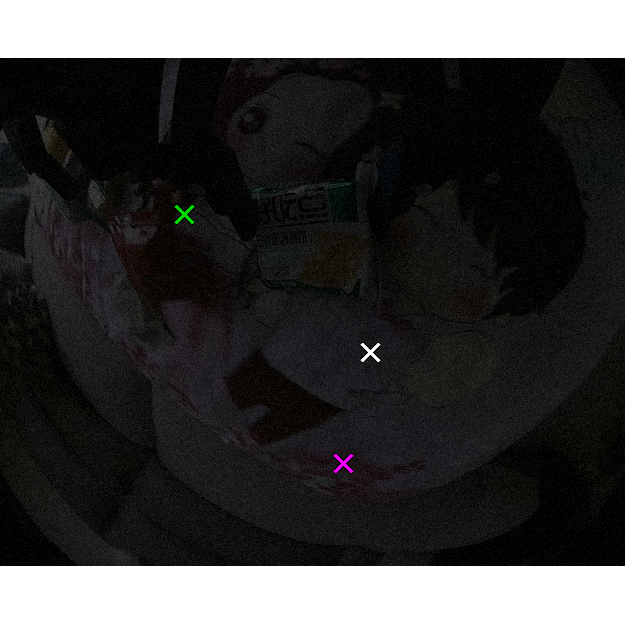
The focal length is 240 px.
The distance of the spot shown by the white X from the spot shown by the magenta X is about 142 millimeters.
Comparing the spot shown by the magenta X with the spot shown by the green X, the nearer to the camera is the spot shown by the green X.
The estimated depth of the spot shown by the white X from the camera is 137 millimeters.
